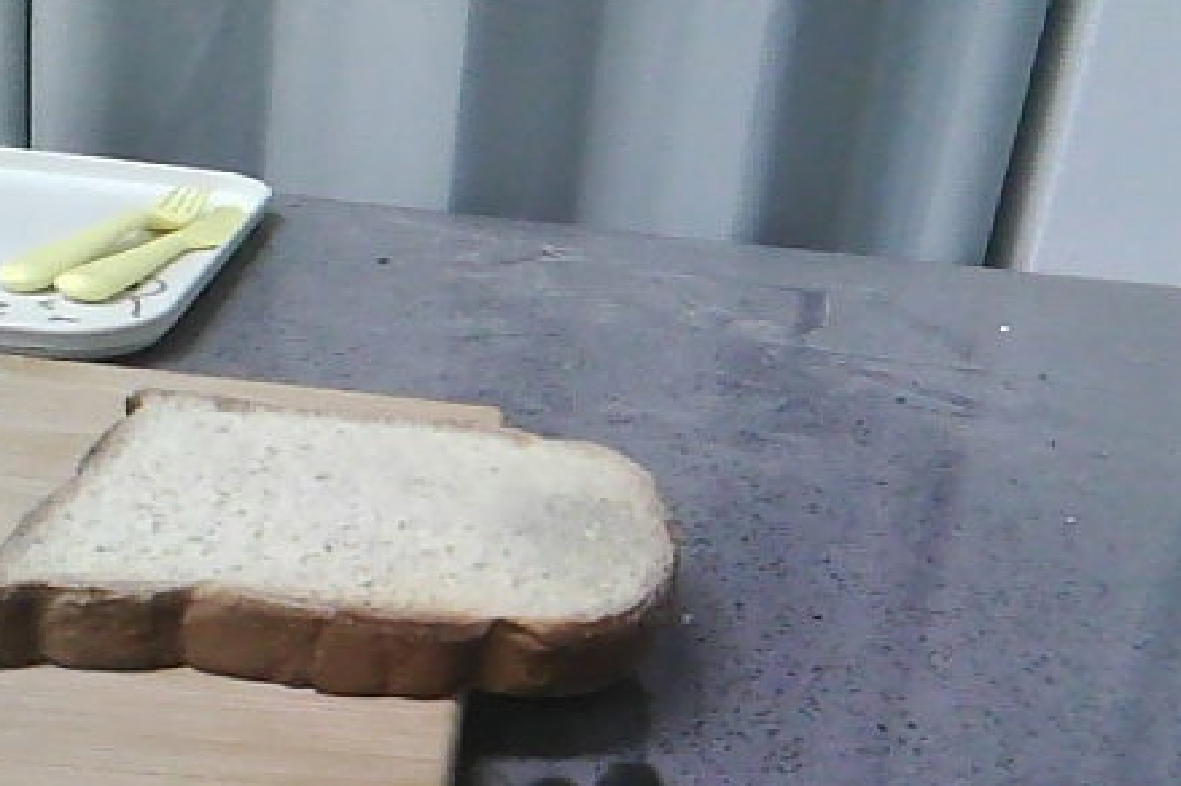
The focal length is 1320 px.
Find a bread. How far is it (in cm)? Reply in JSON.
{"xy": [238, 539], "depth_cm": 28.0}
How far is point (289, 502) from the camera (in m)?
0.298
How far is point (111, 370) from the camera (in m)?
0.404
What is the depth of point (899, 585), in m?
0.368
